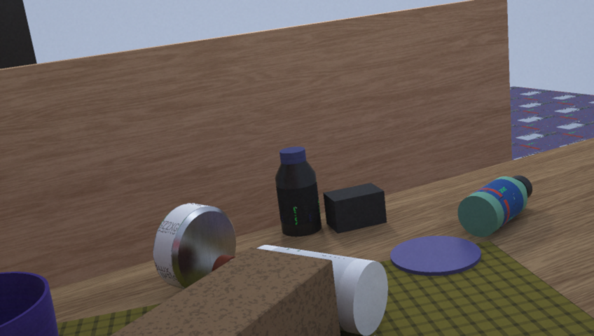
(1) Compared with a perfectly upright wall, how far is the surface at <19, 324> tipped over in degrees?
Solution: 1 degree
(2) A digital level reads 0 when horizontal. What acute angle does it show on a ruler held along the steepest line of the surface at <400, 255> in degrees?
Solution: 0 degrees
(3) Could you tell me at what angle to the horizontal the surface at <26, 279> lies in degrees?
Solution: 90 degrees
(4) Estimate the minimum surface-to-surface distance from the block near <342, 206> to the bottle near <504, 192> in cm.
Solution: 9.1 cm
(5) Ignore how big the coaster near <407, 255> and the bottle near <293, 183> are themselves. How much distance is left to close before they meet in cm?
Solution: 11.2 cm
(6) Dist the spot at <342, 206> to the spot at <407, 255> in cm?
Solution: 11.3 cm
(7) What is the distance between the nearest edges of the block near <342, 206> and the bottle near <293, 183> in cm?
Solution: 0.8 cm
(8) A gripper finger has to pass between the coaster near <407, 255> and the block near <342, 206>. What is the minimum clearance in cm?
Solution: 7.1 cm
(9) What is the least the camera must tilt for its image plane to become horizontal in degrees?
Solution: 75 degrees
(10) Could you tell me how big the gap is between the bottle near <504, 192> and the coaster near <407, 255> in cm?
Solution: 2.0 cm
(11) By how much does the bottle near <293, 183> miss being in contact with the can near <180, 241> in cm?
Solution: 9.9 cm
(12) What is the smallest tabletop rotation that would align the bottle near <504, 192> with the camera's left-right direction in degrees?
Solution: 48 degrees
